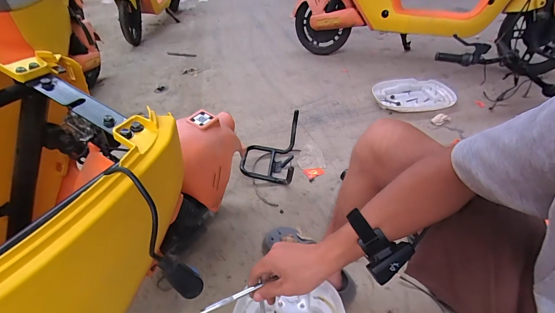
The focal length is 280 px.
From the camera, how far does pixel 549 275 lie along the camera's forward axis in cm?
27.6

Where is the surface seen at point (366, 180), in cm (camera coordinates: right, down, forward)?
(16.2, 4.3, 50.8)

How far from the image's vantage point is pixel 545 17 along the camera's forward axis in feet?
3.605

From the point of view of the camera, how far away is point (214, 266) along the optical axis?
78.8 centimetres

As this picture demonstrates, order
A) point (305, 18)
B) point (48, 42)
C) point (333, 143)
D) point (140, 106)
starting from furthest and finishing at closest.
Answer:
point (305, 18) > point (140, 106) > point (48, 42) > point (333, 143)

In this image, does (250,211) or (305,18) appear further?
(305,18)

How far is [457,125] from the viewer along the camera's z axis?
120.9 centimetres

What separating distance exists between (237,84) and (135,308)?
1234mm

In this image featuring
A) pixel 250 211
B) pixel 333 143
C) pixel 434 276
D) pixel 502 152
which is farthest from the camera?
pixel 333 143

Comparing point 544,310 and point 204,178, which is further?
point 204,178

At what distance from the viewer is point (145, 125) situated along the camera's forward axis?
34.5cm

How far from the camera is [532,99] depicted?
1307 mm

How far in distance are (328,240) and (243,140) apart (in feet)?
2.869

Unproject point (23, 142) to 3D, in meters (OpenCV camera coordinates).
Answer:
(-0.391, -0.021, 0.430)

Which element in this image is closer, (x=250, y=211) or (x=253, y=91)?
(x=250, y=211)

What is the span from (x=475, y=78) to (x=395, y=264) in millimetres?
1458

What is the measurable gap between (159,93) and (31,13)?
0.633 meters

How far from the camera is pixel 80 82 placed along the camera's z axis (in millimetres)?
439

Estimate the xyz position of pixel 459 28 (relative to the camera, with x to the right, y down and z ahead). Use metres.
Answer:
(0.948, -0.667, 1.455)

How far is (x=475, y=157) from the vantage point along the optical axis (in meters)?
0.314

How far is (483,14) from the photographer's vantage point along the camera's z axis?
1388mm

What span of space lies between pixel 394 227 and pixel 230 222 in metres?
0.620

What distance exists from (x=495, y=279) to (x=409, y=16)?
162.0cm
